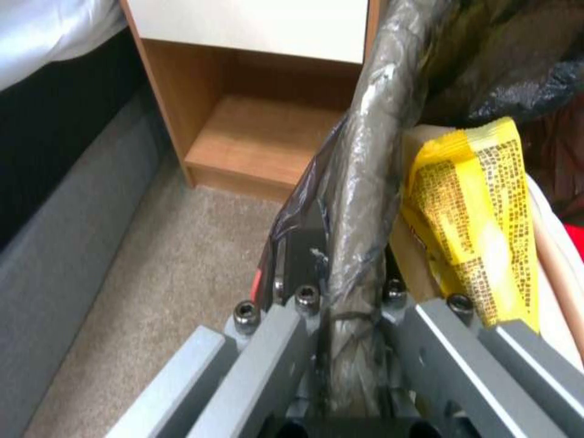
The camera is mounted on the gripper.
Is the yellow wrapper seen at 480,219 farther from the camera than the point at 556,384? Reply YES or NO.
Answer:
YES.
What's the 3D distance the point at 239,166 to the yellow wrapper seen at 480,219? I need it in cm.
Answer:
It's about 51.3 centimeters.
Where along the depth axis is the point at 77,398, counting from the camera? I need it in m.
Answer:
I'd say 0.492 meters.
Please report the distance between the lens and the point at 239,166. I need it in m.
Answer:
It's about 0.621 meters away.
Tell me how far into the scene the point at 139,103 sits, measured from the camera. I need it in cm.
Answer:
Approximately 62.1 centimeters.
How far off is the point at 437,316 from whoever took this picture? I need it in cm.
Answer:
Somewhere near 9.0 centimeters.
